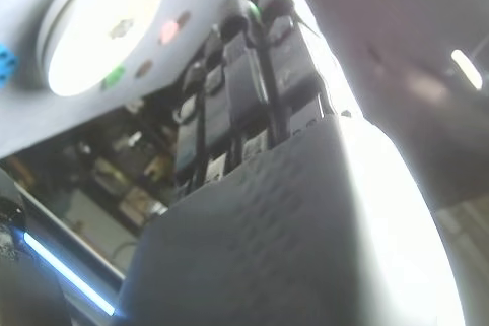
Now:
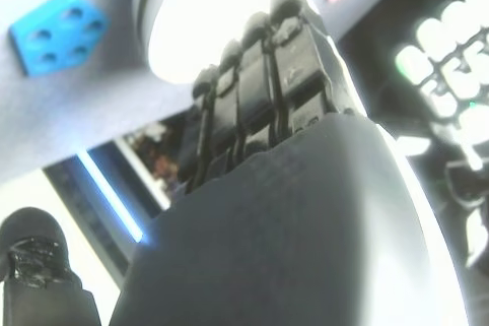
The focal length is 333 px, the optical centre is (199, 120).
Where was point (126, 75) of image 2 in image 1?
[30, 97]
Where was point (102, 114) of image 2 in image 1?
[13, 128]
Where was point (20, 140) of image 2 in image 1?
out of view
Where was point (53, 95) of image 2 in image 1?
out of view
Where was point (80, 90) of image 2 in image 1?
out of view
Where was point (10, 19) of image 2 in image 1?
out of view
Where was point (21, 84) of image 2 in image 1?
out of view
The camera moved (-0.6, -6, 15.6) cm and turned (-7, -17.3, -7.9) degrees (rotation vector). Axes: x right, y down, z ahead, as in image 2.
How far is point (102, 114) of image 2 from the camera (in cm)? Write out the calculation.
Match in image 1: (13, 128)
Lens distortion: small
Corrected for the turn = (13, 128) rotated by (7, 17.3, 7.9) degrees = (131, 72)
Parallax in y = 72 - 114 = -42 px
Pixels from centre = 72 - 120 = -48 px
Depth = (focal length * move down - pixels from centre * move ahead) / parallax = (333 * (-6) - (-48) * 15.6) / (-42) = (-1998 - (-748.8)) / (-42) = -1249.2 / (-42) = 29.7 cm
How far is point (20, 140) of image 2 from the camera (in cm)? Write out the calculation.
Match in image 1: out of view, so can't triangulate
Estimated depth: about 23.8 cm
